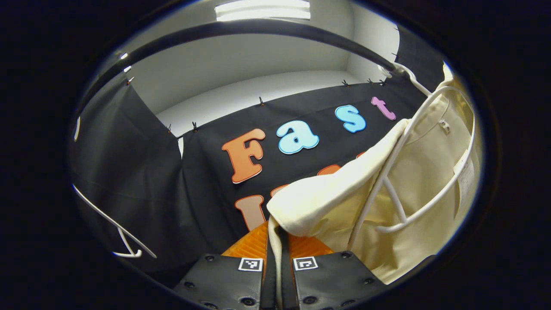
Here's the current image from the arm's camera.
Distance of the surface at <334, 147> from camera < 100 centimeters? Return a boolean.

True

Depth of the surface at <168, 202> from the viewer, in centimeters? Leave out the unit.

55.0

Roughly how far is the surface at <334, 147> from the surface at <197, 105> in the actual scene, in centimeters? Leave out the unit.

135.2

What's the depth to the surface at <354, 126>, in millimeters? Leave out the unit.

763

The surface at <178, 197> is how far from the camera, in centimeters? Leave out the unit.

66.0

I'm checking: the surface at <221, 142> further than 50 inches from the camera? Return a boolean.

False

